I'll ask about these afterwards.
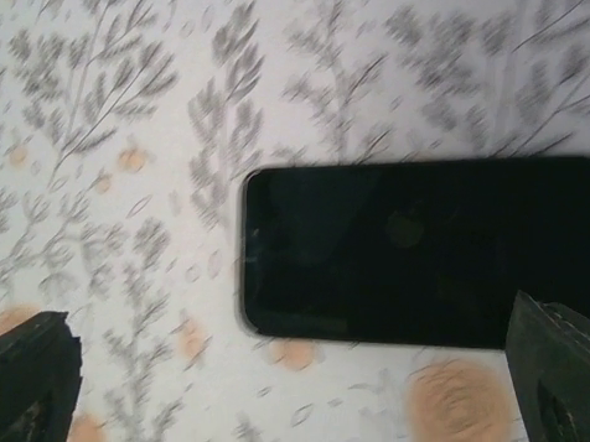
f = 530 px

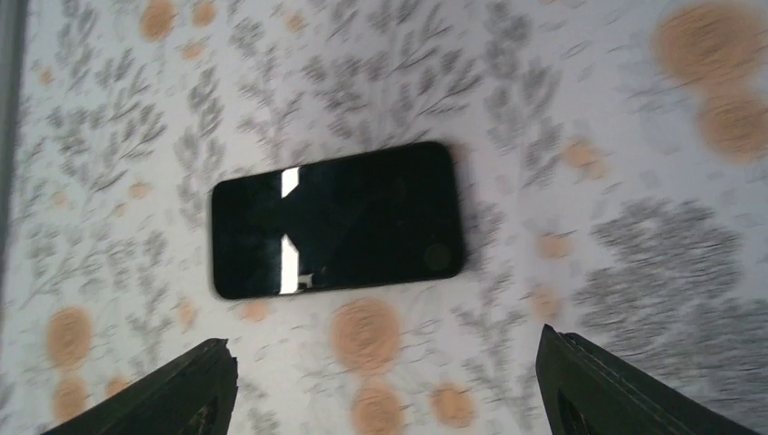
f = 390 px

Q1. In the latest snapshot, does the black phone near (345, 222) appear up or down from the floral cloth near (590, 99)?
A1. Down.

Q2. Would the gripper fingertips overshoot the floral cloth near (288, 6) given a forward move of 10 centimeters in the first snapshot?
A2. No.

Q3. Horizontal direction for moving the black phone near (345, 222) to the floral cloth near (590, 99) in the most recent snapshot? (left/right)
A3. Right.

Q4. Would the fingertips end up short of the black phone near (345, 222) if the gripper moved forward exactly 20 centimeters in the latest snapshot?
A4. No.

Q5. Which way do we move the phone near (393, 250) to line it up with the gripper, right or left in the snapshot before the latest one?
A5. Left.

